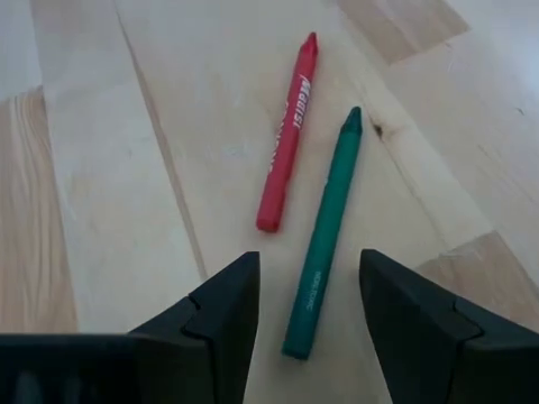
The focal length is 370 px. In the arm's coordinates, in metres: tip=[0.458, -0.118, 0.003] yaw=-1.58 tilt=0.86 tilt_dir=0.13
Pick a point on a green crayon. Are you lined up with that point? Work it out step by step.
Green crayon: pixel (325, 236)
Spot straight below the gripper: (312, 269)
Offset right in the image ≈ 0.004 m
Offset up in the image ≈ 0.011 m
Image right, in the arm's axes = (cos(yaw), sin(yaw)) = (cos(-1.58), sin(-1.58)) = (-0.009, -1.000)
Image up, in the arm's axes = (-sin(yaw), cos(yaw)) = (1.000, -0.009)
Move = offset right × image right + offset up × image up = 0.004 × (-0.009, -1.000) + 0.011 × (1.000, -0.009) = (0.011, -0.004) m
New position = tip + move = (0.458, -0.118) + (0.011, -0.004) = (0.469, -0.122) m
Length of the move = √(0.011² + (-0.004)²) = 0.012 m
Lined up (within 0.02 m)? 0.012 < 0.02, so yes
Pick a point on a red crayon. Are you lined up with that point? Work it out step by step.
Red crayon: pixel (285, 138)
Spot straight below the gripper: (312, 269)
Offset right in the image ≈ -0.007 m
Offset up in the image ≈ 0.048 m
Image right, in the arm's axes = (cos(yaw), sin(yaw)) = (cos(-1.58), sin(-1.58)) = (-0.009, -1.000)
Image up, in the arm's axes = (-sin(yaw), cos(yaw)) = (1.000, -0.009)
Move = offset right × image right + offset up × image up = -0.007 × (-0.009, -1.000) + 0.048 × (1.000, -0.009) = (0.048, 0.007) m
New position = tip + move = (0.458, -0.118) + (0.048, 0.007) = (0.506, -0.111) m
Length of the move = √(0.048² + 0.007²) = 0.049 m
Lined up (within 0.02 m)? 0.049 ≥ 0.02, so no
